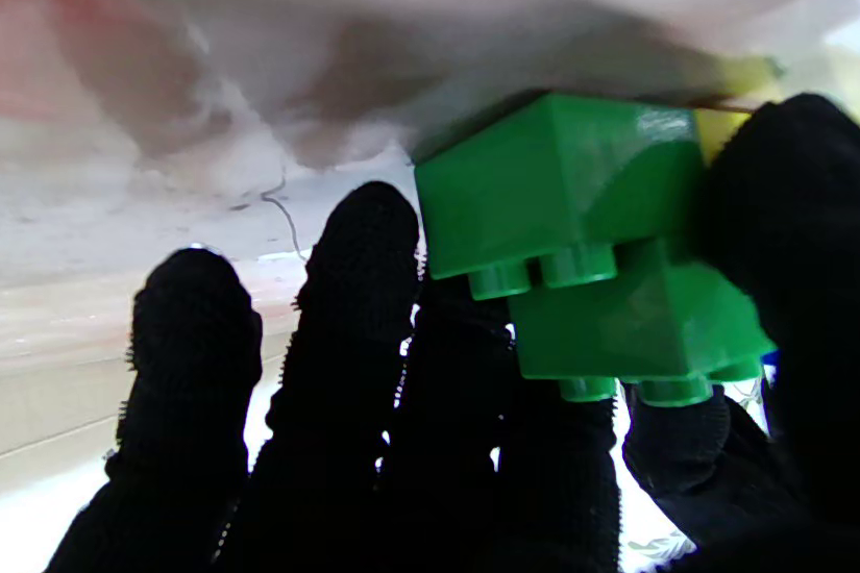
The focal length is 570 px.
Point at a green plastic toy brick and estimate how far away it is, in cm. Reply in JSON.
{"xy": [554, 197], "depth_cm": 7.2}
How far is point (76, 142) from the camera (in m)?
0.065
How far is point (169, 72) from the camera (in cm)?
5.4
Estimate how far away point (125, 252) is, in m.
0.116
